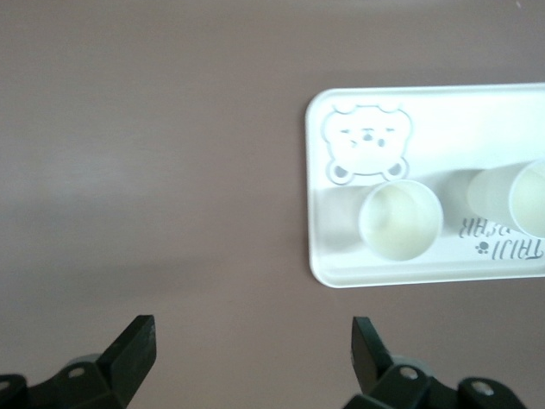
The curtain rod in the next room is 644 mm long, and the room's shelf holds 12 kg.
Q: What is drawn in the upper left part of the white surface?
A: It has a simple outline drawing of a cartoon bear.
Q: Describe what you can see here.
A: Two white cups, one upright and one lying on its side, are on a white tray with a cartoon bear on it, with two black gripper fingers at the bottom of the view.
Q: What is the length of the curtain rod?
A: The curtain rod is 644 mm long.
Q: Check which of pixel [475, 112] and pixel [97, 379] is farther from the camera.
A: pixel [475, 112]
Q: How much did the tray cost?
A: Can't tell from the photo.
